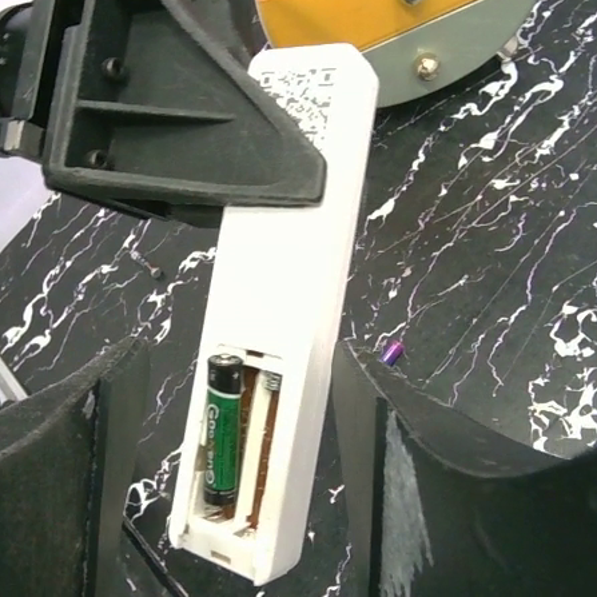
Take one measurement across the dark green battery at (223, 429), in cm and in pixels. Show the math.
Real span ≈ 4.3 cm
Edge pixels: (220, 508), (226, 356)
Apparent span = √((226 - 220)² + (508 - 356)²) = 152 px
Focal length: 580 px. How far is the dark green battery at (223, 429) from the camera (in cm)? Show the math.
Depth = focal length × real span / apparent span = 580 × 4.3 / 152 = 16.4 cm
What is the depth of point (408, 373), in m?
0.444
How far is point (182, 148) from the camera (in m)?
0.170
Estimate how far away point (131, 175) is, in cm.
16.9
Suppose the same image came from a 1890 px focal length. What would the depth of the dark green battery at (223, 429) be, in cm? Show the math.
Depth = focal length × real span / apparent span = 1890 × 4.3 / 152 = 53.5 cm
